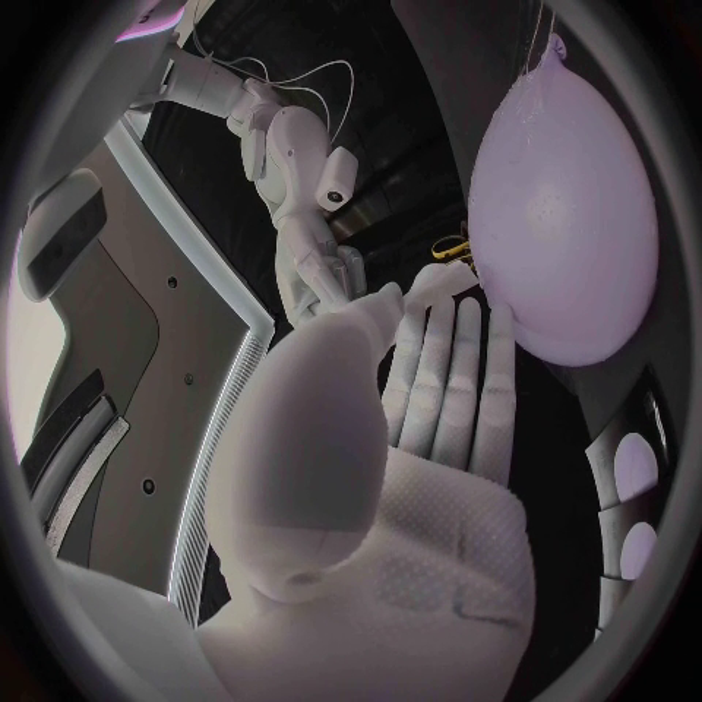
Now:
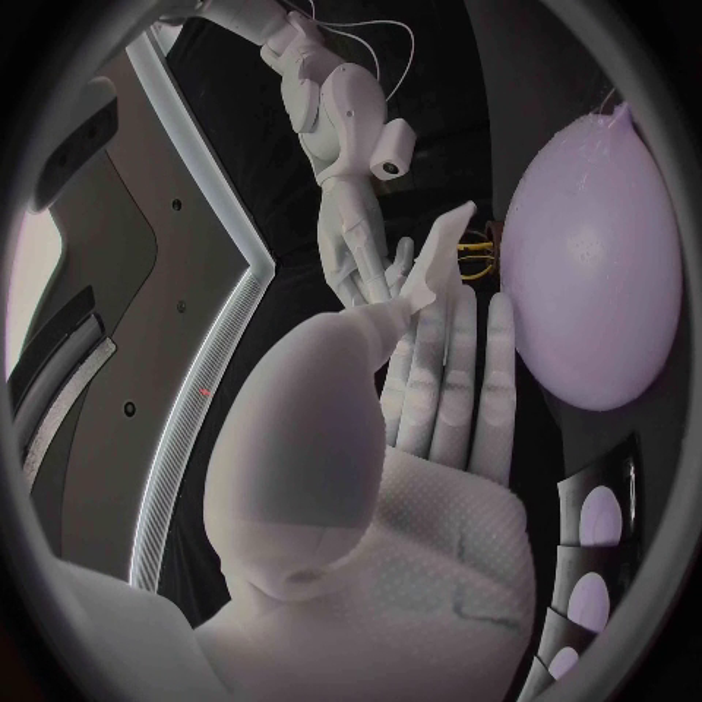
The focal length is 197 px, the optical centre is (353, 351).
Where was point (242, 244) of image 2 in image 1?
[239, 309]
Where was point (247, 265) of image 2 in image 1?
[248, 327]
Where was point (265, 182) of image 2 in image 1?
[252, 244]
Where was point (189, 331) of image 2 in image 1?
[199, 401]
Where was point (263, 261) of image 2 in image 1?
[262, 320]
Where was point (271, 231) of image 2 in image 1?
[265, 290]
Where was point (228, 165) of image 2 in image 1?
[216, 236]
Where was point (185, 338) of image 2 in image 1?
[196, 409]
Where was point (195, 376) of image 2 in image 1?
[210, 444]
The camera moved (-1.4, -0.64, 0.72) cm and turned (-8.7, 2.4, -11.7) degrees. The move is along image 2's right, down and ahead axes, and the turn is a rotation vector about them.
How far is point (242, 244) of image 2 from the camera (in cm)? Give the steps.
Match in image 1: (239, 309)
Lens distortion: too large to triangulate
Estimated depth ≈ 123.0 cm
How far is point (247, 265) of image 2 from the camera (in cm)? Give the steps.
Match in image 1: (248, 327)
Lens distortion: too large to triangulate
Estimated depth ≈ 130.4 cm
